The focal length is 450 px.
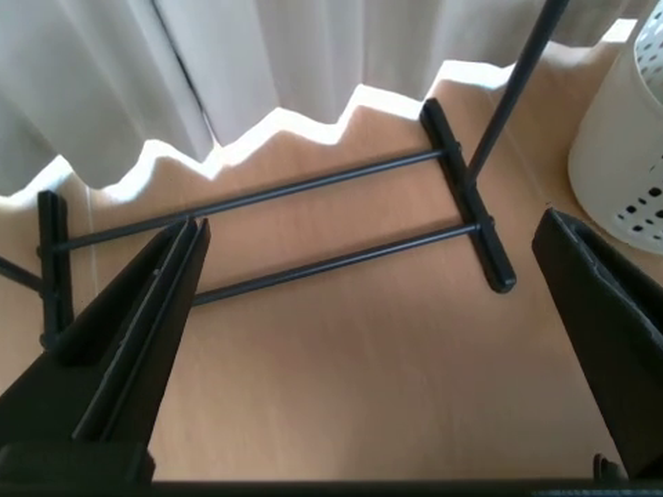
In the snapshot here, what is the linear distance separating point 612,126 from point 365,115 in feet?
1.47

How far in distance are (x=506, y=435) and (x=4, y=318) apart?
85.3 centimetres

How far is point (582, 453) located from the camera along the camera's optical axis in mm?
673

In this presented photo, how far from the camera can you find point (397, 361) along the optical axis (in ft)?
2.42

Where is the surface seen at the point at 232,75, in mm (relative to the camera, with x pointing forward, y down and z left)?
(754, -288, 163)

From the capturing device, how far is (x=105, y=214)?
0.86 meters

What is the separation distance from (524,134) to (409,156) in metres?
0.25

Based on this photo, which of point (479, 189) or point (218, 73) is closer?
point (218, 73)

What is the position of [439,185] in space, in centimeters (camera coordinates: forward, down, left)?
(85.9, -12.0, -20.5)

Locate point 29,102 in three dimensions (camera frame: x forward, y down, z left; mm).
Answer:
(641, -205, 424)

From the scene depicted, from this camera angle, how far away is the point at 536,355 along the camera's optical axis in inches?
28.87

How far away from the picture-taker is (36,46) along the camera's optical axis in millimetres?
602

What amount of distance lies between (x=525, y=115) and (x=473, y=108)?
0.350ft

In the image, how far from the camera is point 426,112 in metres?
0.90

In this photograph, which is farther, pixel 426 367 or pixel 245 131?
pixel 245 131

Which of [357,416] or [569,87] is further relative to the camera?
[569,87]

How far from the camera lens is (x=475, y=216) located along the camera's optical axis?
0.80 m

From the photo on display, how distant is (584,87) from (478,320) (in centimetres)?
57.2

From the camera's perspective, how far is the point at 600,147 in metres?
0.71

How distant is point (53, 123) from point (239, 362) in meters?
0.47

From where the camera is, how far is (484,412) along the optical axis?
702 millimetres
